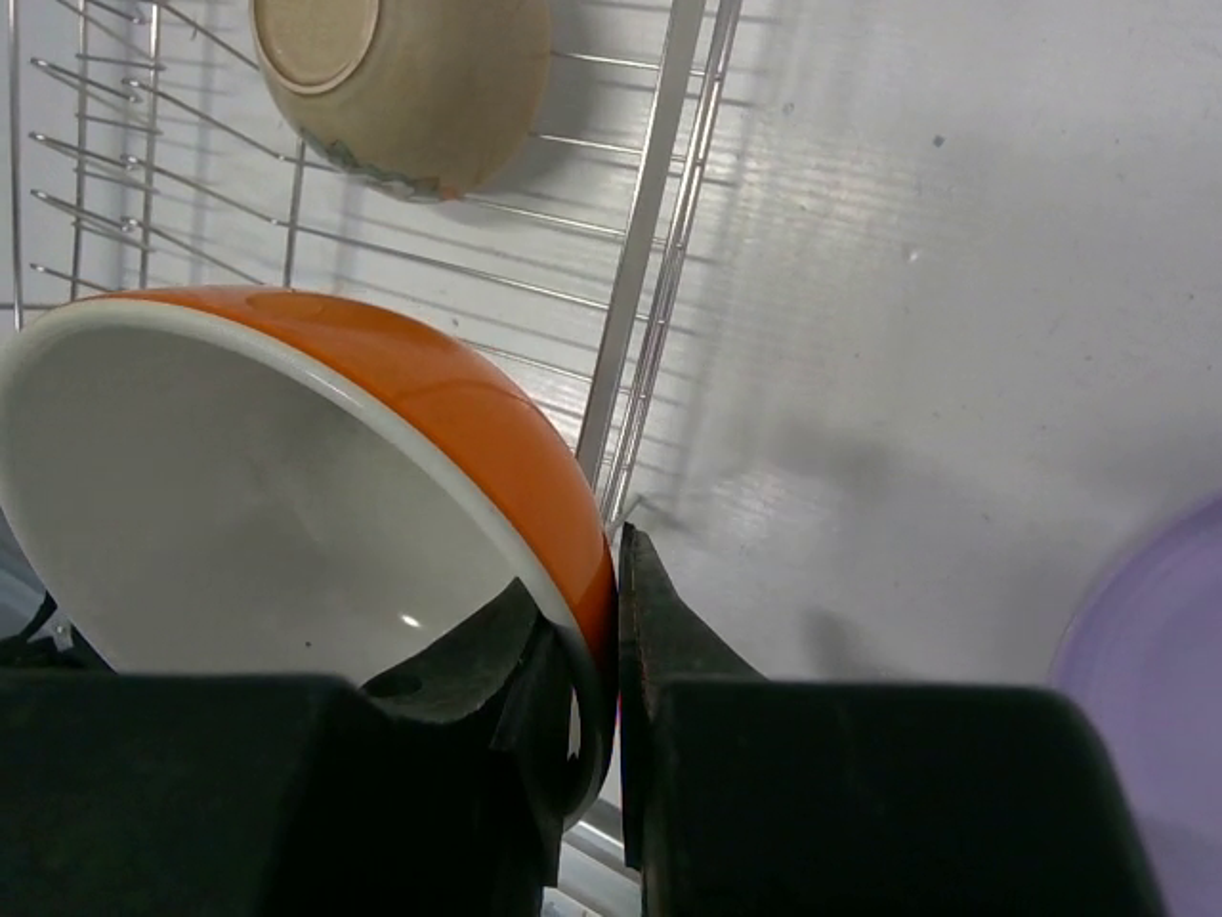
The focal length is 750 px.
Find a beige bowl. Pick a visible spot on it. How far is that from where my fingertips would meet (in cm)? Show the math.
Where the fingertips would meet: pixel (598, 547), depth ≈ 14.9 cm
Beige bowl: pixel (417, 94), depth ≈ 25.7 cm
Ahead = object depth - fingertip depth = 25.7 - 14.9 = 10.8 cm
Right of the fingertips ≈ -6.7 cm
Down from the fingertips ≈ -14.3 cm
Distance = sqrt(ahead^2 + right^2 + down^2) = sqrt(10.8^2 + (-6.7)^2 + (-14.3)^2) = 19.1 cm
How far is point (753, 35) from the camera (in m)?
0.28
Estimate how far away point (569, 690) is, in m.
0.10
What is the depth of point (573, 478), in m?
0.12
